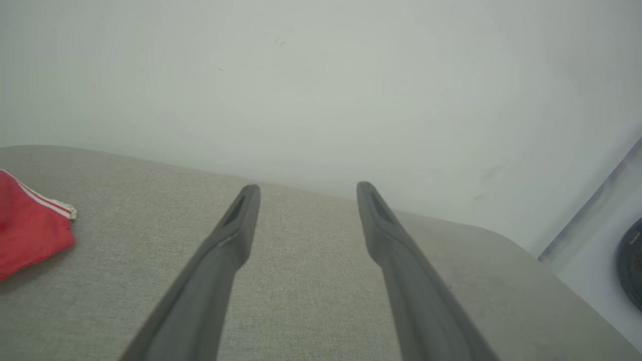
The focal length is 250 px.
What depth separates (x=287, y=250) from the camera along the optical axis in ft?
1.044

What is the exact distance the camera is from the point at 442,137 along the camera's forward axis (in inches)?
27.50

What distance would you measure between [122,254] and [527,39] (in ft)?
3.063

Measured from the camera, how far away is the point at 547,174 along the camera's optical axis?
0.834 meters

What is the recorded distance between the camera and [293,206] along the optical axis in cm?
42.1

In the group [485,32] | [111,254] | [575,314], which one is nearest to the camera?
[111,254]

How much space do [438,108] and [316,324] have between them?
0.619 meters

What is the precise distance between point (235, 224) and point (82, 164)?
43.5cm

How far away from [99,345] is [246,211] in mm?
201

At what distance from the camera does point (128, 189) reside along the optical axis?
338mm

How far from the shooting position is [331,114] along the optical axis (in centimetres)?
61.6

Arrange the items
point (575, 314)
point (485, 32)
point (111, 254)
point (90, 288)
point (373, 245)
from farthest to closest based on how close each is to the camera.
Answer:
point (485, 32) → point (575, 314) → point (111, 254) → point (90, 288) → point (373, 245)

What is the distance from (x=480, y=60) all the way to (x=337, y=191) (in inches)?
20.05

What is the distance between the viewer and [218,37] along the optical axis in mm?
507

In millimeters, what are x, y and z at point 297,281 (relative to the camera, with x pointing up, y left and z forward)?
(-124, 25, 280)

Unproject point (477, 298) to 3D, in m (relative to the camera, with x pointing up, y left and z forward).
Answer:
(-0.184, -0.231, 0.352)

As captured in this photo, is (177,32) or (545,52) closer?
(177,32)

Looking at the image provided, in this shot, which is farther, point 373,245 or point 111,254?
point 111,254

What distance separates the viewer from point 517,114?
0.703 meters

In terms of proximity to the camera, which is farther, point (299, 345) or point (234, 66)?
point (234, 66)

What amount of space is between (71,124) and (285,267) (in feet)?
2.036

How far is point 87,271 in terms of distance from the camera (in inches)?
8.58

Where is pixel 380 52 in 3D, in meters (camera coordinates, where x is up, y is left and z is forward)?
(0.282, -0.143, 0.572)
